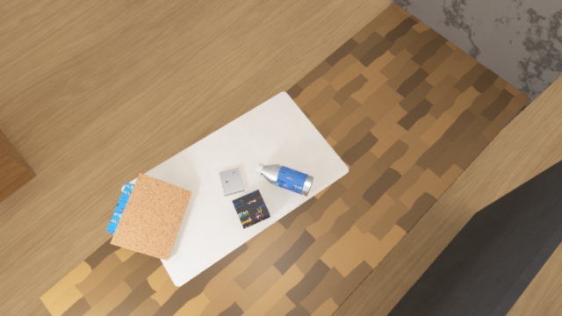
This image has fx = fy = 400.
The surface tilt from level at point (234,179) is 1 degree.
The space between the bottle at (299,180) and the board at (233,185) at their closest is 4.3 centimetres.
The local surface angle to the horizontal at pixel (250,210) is 0 degrees.
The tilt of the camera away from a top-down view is 23 degrees.
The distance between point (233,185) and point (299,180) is 17.8 centimetres.
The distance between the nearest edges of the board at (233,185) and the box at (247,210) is 2.0 centimetres.
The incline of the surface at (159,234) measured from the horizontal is 25 degrees.
